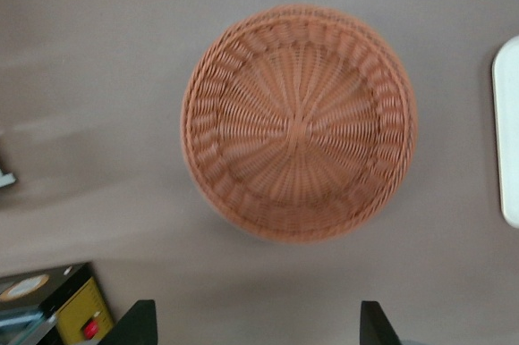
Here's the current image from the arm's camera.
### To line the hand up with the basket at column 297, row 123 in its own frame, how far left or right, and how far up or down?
0.028 meters to the right and 0.096 meters up

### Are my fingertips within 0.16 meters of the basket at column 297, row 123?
no

